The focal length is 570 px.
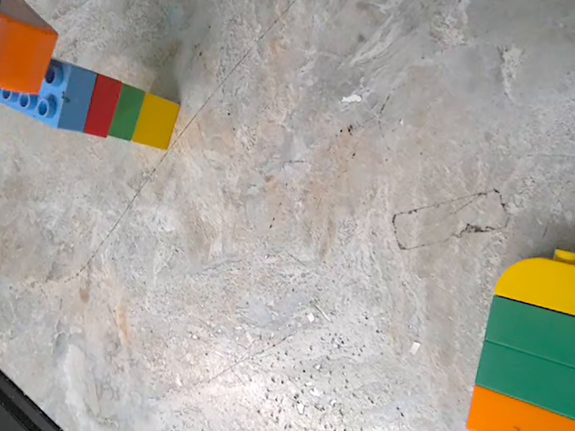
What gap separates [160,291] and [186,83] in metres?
0.136

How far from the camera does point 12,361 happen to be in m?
0.445

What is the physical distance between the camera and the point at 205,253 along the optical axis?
37.5cm

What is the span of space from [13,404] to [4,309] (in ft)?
0.240

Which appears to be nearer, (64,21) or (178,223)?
(178,223)

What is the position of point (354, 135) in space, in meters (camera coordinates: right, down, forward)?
(0.036, -0.043, 0.339)

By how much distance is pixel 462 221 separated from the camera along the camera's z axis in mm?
314

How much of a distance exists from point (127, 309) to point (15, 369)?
0.130 meters

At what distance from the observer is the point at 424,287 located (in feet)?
1.048

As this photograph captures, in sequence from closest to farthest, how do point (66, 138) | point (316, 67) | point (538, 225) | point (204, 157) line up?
point (538, 225) → point (316, 67) → point (204, 157) → point (66, 138)

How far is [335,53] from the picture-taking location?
34.7cm

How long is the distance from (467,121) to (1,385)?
39.7cm

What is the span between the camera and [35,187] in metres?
0.447

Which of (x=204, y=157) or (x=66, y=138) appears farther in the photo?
(x=66, y=138)

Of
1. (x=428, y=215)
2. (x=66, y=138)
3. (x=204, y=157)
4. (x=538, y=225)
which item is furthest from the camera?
(x=66, y=138)

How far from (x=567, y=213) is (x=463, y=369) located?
8.6 centimetres

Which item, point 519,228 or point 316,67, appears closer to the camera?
point 519,228

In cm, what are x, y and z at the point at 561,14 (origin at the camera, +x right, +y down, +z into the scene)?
(12.8, -9.1, 30.1)

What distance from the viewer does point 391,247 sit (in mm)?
327

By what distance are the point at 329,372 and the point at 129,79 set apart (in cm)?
23.8

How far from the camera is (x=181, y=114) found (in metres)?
0.391

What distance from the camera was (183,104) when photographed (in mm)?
390

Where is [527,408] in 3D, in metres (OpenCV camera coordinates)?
(0.098, 0.076, 0.268)
